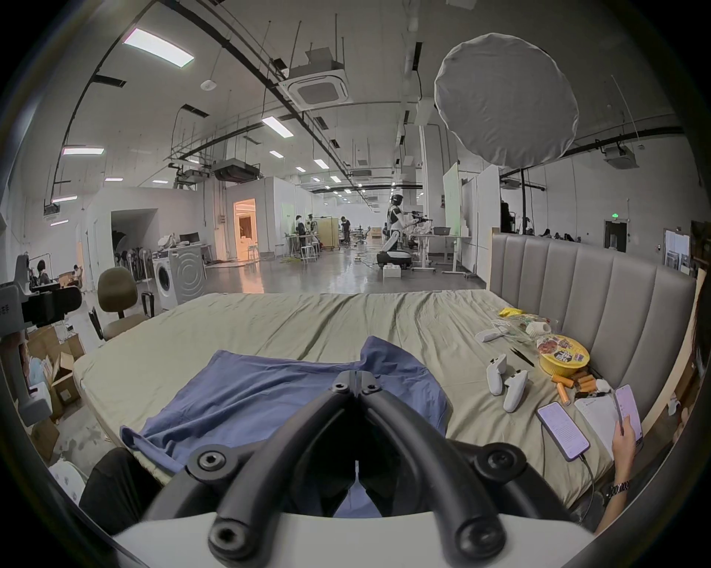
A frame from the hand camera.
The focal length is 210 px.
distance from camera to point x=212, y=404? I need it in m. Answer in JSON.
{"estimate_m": 0.369}
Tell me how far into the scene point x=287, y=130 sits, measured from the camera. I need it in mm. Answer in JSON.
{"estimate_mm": 3931}
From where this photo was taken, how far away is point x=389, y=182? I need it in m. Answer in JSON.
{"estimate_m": 7.141}
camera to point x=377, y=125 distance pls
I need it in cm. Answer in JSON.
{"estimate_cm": 593.5}
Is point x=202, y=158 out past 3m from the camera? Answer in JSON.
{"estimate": true}
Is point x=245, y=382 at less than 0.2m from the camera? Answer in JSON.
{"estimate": false}
